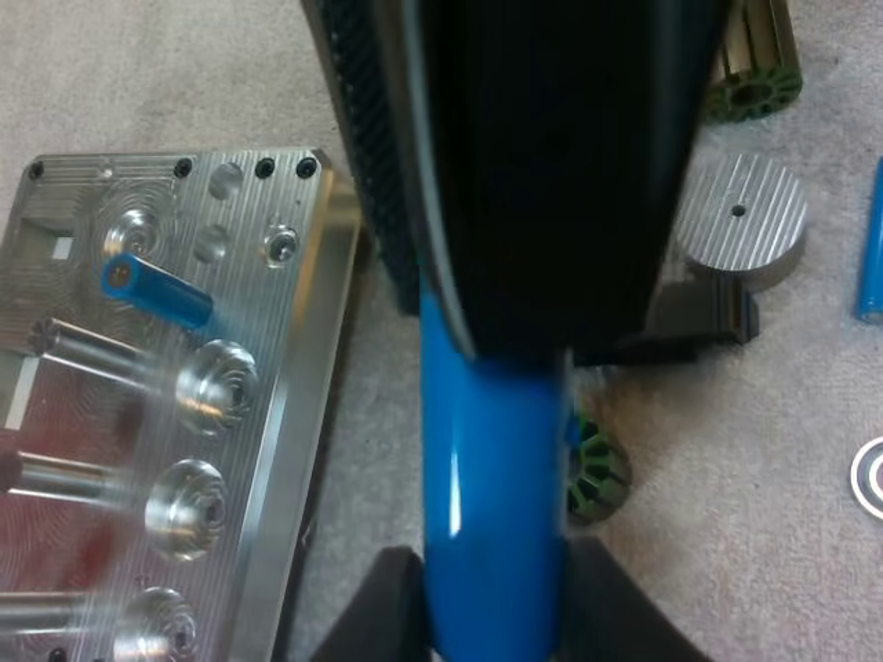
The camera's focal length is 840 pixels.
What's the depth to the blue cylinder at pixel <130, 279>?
Approximately 31.9 cm.
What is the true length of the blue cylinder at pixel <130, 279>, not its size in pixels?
Approximately 4.6 cm.
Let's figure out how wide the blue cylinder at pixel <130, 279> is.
Approximately 1.7 cm.
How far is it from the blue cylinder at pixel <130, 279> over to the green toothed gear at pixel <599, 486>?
Approximately 19.0 cm.
